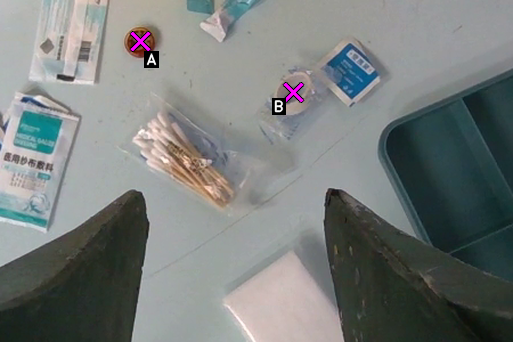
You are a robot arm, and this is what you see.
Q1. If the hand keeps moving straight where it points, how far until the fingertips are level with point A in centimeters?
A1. Roughly 25.7 cm ahead of the tips.

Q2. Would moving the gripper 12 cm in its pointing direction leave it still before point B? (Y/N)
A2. Y

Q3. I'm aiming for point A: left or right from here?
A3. I'd say left.

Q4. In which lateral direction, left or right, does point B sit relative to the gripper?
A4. The answer is right.

